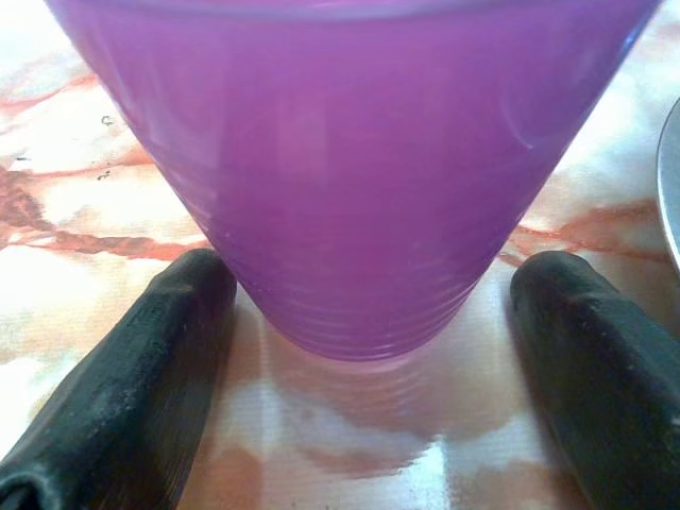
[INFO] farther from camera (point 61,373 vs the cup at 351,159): point 61,373
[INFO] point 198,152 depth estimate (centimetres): 5.1
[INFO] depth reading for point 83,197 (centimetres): 13.5
